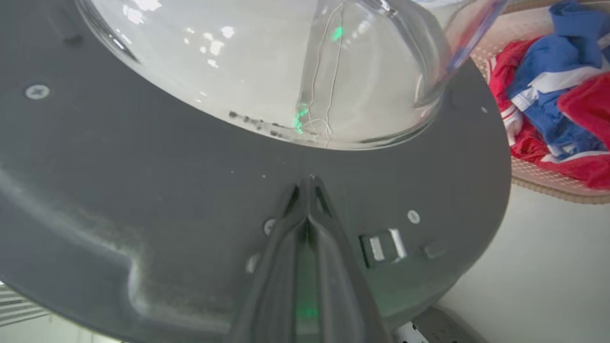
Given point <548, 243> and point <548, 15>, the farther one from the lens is point <548, 243>.
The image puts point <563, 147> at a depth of 32.3 centimetres.
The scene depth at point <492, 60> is 40.2 centimetres.
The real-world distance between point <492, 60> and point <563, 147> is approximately 18.3 centimetres.
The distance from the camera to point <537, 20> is 31.5 centimetres.
